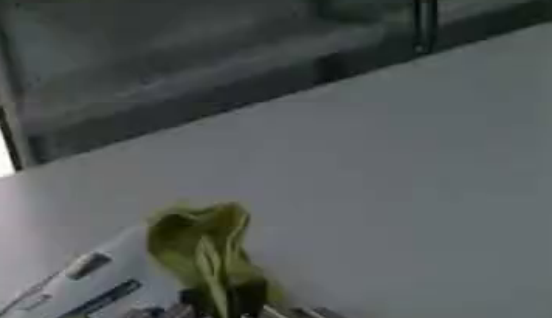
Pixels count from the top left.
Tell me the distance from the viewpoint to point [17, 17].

128.1 centimetres

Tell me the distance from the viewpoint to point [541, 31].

77.3 centimetres

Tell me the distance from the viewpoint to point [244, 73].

119.1 centimetres

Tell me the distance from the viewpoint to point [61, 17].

132.9 centimetres

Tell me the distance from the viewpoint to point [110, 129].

145.5 centimetres

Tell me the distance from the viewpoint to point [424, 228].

34.5 centimetres

